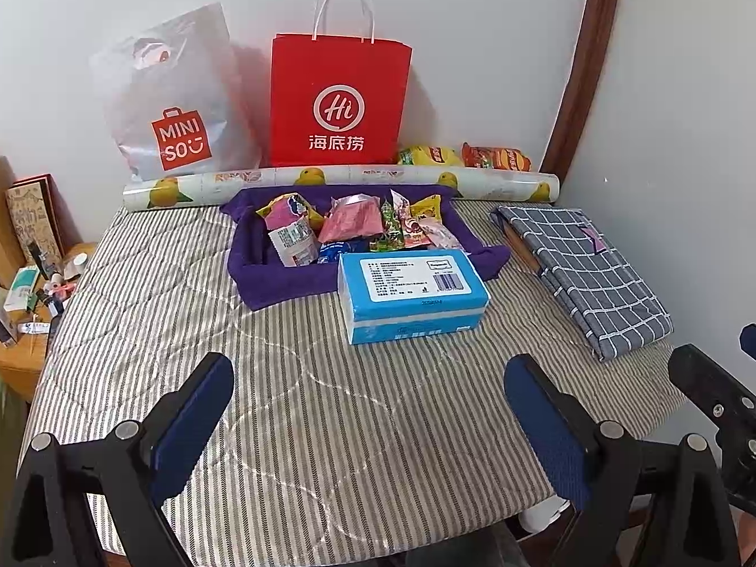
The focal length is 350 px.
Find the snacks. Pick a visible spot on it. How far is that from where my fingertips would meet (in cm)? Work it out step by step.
Where the fingertips would meet: at (367, 349), depth ≈ 13.1 cm
Snacks: at (358, 225), depth ≈ 45.5 cm
Forward = object depth − fingertip depth = 45.5 − 13.1 = 32.4 cm
Right of the fingertips ≈ -1.3 cm
Down from the fingertips ≈ -7.7 cm
Total distance = √(forward² + right² + down²) = √(32.4² + (-1.3)² + (-7.7)²) = 33.3 cm
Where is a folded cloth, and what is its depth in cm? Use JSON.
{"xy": [585, 274], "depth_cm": 47.8}
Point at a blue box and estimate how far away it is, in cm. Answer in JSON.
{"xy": [411, 293], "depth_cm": 35.7}
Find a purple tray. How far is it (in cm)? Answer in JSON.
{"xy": [284, 288], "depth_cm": 39.7}
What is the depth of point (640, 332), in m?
0.391
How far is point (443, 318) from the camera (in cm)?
37.4
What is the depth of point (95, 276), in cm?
38.5
